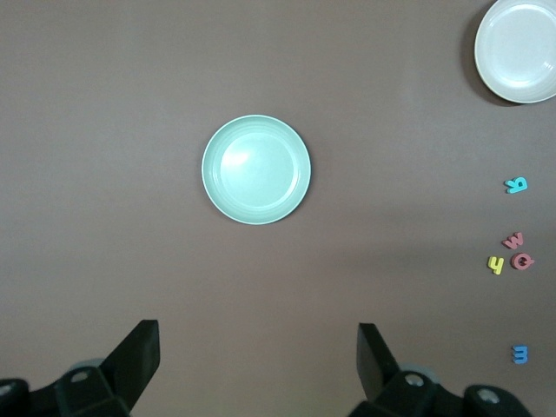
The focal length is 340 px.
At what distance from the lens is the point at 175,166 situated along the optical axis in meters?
0.64

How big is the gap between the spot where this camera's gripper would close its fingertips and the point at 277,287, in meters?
0.51

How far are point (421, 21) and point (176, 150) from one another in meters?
0.51

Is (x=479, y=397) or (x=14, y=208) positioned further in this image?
(x=14, y=208)

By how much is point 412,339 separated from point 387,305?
0.293 ft

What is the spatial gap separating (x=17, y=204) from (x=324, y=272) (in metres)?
0.61

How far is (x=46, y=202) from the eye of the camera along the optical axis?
0.65 metres

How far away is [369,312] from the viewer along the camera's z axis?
67.3 centimetres

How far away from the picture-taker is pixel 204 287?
667 mm

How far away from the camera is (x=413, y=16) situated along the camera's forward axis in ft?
2.00

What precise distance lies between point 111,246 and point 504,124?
0.79 metres

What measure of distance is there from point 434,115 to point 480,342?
1.532 ft

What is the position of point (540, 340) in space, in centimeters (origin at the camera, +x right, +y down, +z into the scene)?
(53.0, 26.2, 68.0)

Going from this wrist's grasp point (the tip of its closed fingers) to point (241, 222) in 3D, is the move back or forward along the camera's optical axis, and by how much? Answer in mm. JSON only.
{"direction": "forward", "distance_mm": 488}

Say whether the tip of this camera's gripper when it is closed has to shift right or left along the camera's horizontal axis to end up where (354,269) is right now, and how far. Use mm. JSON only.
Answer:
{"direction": "right", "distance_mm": 156}

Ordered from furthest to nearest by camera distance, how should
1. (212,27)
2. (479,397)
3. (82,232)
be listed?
(82,232) → (212,27) → (479,397)

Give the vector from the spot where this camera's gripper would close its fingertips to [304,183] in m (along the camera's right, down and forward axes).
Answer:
(0.054, -0.115, 0.457)

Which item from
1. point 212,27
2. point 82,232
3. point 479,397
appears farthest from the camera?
point 82,232

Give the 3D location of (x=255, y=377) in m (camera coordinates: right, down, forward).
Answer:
(-0.051, 0.340, 0.689)

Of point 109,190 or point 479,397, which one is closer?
point 479,397

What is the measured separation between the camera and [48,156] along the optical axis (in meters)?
0.64

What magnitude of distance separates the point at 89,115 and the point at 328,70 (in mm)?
455

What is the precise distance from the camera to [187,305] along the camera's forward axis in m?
0.67

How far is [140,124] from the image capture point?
630 millimetres

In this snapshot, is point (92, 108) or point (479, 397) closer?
point (479, 397)

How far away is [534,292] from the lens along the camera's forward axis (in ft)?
2.19

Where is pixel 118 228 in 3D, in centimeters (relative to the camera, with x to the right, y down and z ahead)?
(-31.6, 3.1, 65.3)
